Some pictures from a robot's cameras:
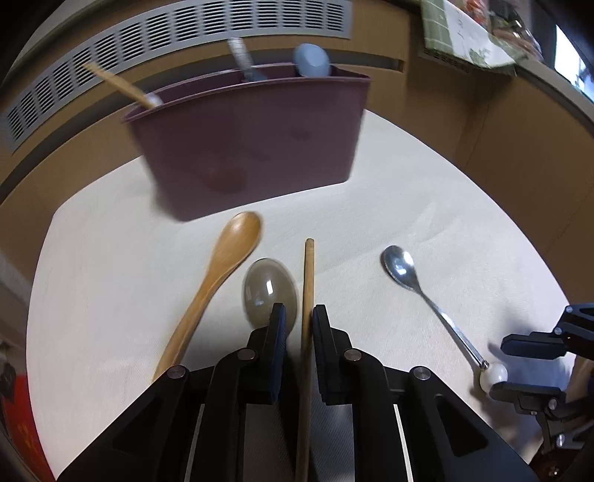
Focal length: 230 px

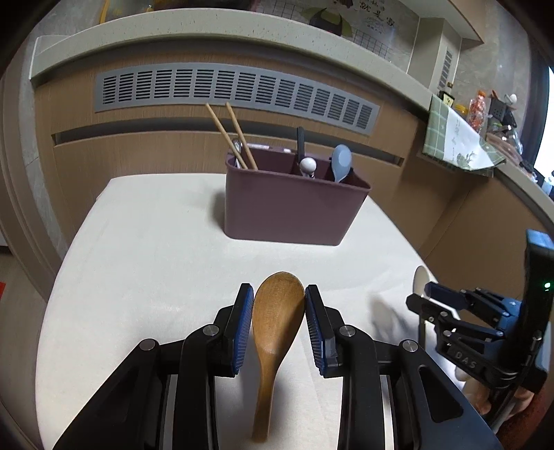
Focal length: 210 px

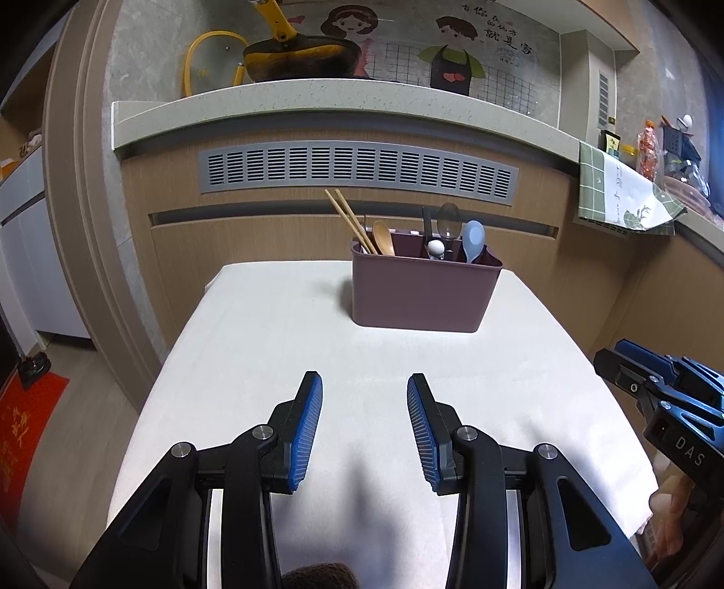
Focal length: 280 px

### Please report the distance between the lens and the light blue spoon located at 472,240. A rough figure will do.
Around 35 centimetres.

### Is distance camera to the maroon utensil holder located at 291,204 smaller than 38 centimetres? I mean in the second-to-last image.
Yes.

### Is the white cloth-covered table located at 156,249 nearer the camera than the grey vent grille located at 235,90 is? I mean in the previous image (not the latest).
Yes.

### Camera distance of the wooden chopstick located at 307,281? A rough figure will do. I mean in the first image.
Around 14 centimetres.

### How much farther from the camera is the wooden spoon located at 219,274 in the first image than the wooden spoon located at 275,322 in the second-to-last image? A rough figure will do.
4 centimetres.

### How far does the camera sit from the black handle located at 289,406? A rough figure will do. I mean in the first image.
Around 10 centimetres.

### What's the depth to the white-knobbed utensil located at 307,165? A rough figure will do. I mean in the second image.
Around 26 centimetres.

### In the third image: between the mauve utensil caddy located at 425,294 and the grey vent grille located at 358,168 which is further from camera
The grey vent grille.

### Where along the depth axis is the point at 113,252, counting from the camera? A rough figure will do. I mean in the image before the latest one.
Around 21 centimetres.

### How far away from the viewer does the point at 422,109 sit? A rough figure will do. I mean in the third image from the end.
Around 43 centimetres.

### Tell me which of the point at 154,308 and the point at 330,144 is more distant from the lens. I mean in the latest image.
The point at 154,308.

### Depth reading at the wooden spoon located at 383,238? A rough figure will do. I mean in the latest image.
Around 35 centimetres.

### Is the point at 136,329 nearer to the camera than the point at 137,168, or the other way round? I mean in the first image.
The point at 136,329.

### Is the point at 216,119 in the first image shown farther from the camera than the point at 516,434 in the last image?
No.

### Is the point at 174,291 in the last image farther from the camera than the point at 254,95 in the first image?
Yes.

